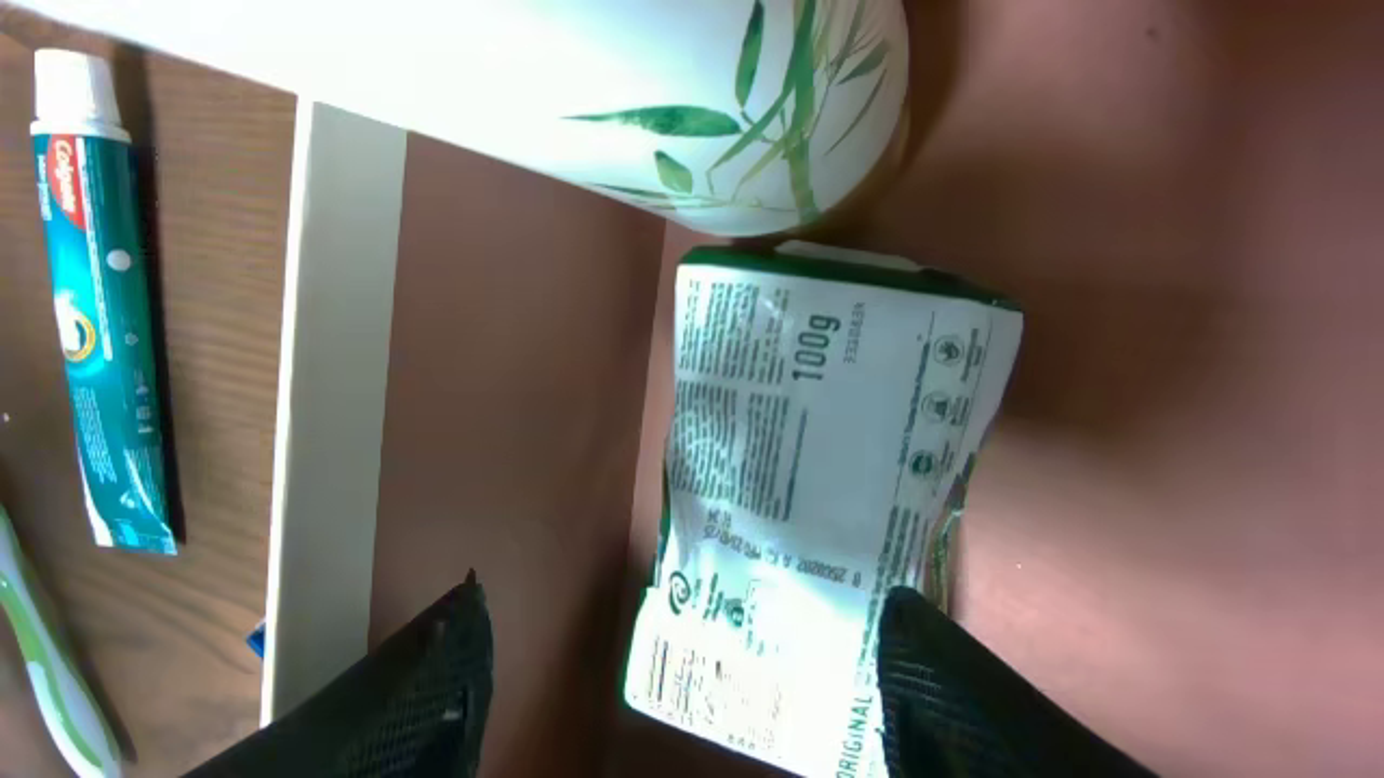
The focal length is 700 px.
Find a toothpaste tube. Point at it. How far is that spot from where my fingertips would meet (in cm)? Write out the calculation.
Where the fingertips would meet: at (684, 643), depth ≈ 9.5 cm
Toothpaste tube: at (89, 202), depth ≈ 19.1 cm
Forward = object depth - fingertip depth = 19.1 - 9.5 = 9.6 cm
Right of the fingertips ≈ -16.3 cm
Down from the fingertips ≈ -8.5 cm
Straight-line distance = √(forward² + right² + down²) = √(9.6² + (-16.3)² + (-8.5)²) = 20.7 cm
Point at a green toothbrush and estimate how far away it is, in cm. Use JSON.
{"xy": [74, 720], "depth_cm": 23.0}
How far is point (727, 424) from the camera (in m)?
0.114
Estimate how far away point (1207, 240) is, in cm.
11.8
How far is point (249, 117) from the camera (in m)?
0.192
